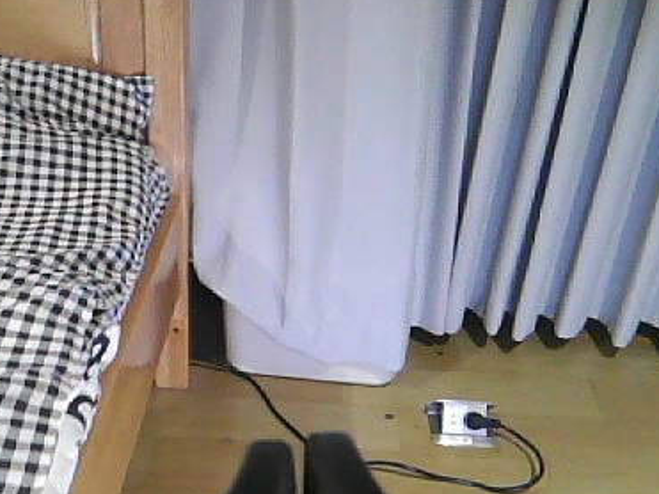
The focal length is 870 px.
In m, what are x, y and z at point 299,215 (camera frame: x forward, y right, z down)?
(1.498, -0.051, -0.052)

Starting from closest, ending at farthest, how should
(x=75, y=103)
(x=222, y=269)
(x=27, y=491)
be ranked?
(x=27, y=491) < (x=75, y=103) < (x=222, y=269)

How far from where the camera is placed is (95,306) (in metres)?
0.866

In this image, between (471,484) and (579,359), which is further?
(579,359)

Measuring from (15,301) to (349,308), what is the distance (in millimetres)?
846

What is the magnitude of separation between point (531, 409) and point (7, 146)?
3.467 feet

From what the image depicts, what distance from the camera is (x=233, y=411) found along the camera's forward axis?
1.598 meters

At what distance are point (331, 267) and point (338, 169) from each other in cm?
17.6

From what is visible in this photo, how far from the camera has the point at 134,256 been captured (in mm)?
1077

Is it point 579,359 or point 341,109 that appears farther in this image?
point 579,359

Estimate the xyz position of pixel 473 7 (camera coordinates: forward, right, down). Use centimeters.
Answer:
(150.5, 24.0, -39.8)

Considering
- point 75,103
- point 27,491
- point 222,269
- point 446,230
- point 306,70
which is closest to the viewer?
point 27,491

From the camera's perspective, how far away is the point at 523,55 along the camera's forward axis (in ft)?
5.112

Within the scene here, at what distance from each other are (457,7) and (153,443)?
903 millimetres

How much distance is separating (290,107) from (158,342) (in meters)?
0.433

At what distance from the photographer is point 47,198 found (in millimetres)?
1118

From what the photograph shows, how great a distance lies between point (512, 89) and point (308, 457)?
5.045 feet

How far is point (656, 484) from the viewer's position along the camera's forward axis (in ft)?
5.003

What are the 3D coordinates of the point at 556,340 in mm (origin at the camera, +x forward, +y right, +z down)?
(1903, 485, 201)

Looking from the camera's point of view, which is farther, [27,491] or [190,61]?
[190,61]

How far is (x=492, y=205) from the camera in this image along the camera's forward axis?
1719mm

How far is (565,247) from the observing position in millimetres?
1773

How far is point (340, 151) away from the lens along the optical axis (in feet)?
4.935
